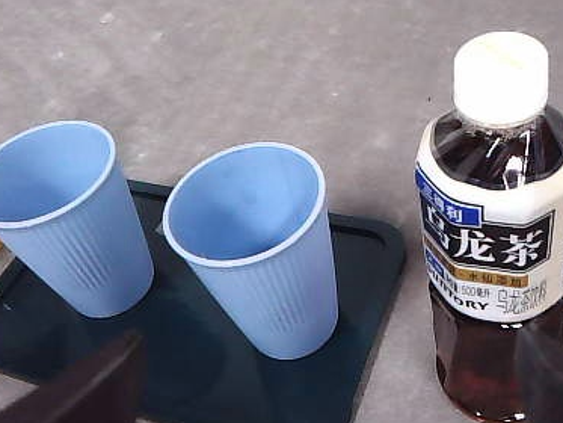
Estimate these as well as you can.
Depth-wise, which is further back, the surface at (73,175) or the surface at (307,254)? surface at (73,175)
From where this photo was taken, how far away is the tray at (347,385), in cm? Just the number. 37.2
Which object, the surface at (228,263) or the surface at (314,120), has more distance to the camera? surface at (314,120)
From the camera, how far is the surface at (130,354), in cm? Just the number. 11.7
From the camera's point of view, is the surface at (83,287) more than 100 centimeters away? No.
